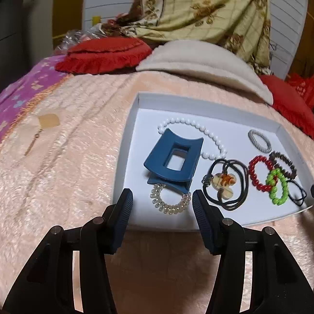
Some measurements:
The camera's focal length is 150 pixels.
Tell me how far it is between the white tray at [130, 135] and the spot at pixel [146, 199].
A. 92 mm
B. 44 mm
A

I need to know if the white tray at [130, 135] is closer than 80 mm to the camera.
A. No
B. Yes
A

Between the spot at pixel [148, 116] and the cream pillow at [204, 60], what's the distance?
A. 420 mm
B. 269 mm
B

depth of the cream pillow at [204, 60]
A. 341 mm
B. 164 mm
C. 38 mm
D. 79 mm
A

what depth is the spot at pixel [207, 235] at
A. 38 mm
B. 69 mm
B

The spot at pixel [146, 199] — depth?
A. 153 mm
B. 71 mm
A

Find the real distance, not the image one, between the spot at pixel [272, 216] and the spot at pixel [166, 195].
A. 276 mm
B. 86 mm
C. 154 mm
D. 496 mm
C

